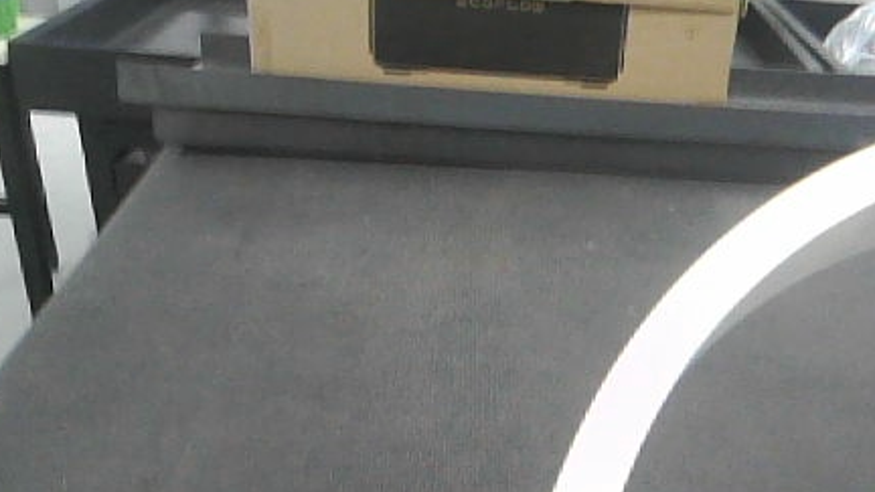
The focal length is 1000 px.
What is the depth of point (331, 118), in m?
0.94
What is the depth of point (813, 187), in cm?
13.3
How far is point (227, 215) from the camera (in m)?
0.86
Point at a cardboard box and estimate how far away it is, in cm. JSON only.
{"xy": [582, 7], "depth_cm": 93.3}
